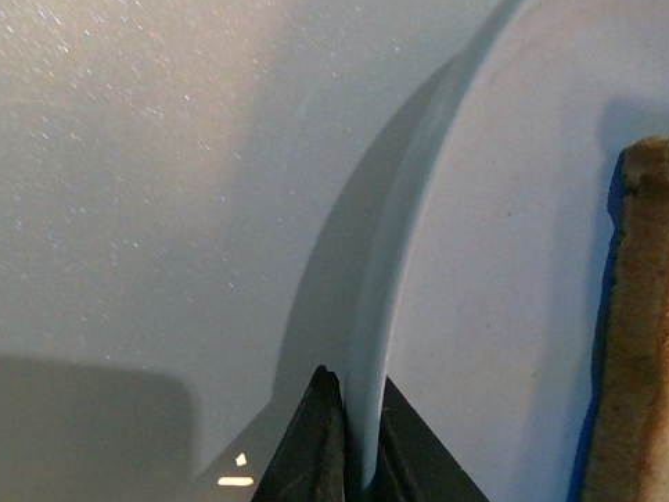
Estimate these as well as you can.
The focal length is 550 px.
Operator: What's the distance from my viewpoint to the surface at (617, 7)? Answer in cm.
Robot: 12.5cm
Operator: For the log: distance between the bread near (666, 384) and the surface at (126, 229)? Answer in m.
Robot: 0.111m
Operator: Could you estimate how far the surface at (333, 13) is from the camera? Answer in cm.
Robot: 10.6cm
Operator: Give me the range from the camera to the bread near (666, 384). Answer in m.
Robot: 0.117m
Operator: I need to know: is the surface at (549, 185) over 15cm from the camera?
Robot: no
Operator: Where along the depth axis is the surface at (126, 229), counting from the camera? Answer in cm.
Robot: 9.1cm
